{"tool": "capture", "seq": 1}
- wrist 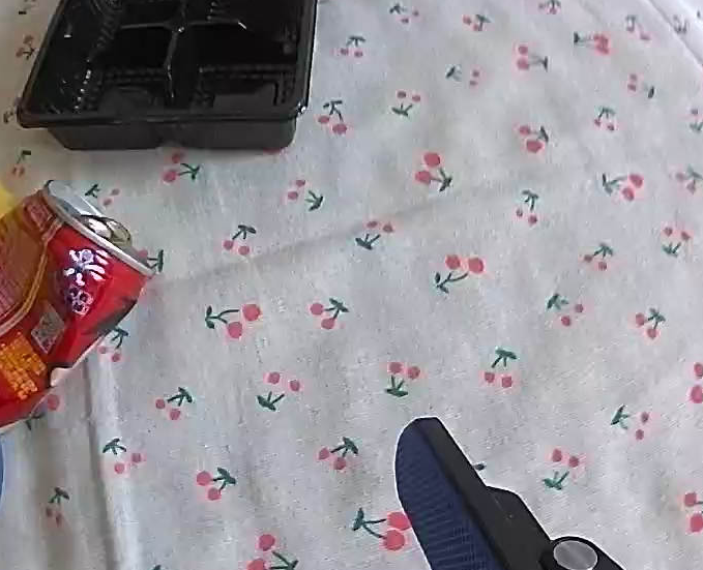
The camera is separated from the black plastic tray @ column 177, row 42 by 23.9 centimeters.
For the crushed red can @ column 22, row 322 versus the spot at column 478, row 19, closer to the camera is the crushed red can @ column 22, row 322.
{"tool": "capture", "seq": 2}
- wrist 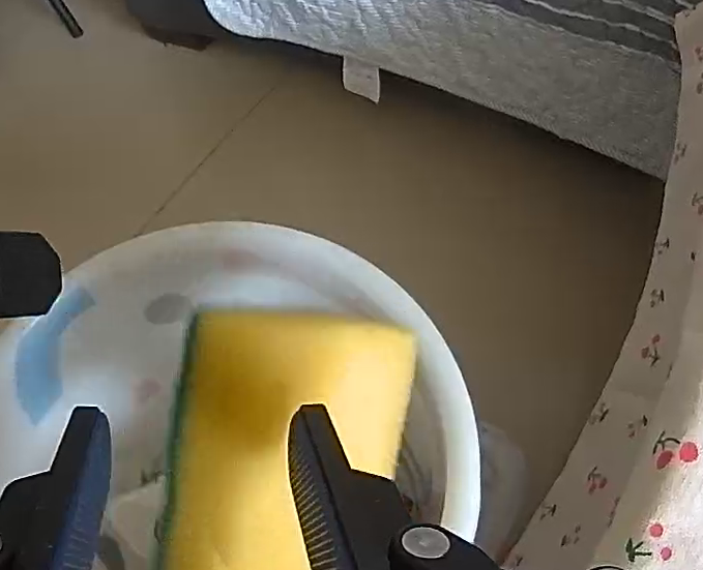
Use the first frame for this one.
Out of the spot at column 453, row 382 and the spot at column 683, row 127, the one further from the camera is the spot at column 683, row 127.
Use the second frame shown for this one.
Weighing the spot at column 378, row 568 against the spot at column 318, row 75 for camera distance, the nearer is the spot at column 378, row 568.
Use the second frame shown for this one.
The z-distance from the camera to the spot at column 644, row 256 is 53.8 centimeters.
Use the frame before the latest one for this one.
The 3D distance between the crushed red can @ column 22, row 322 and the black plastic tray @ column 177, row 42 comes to 12.8 centimeters.
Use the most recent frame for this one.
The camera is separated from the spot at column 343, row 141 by 66.7 centimeters.
